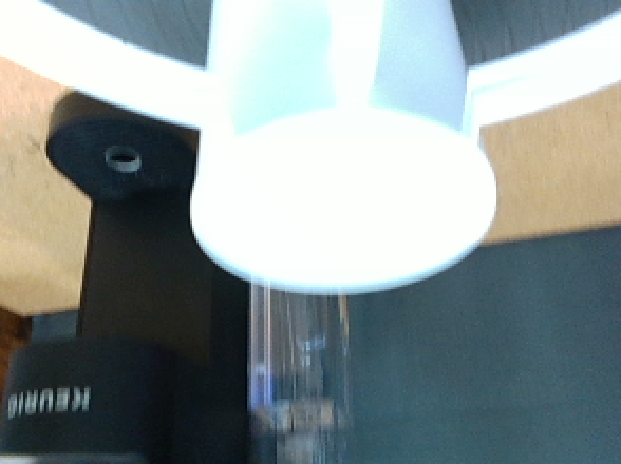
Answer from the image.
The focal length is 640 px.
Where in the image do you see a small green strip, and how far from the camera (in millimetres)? Not visible.
Any keurig machine in view? Yes.
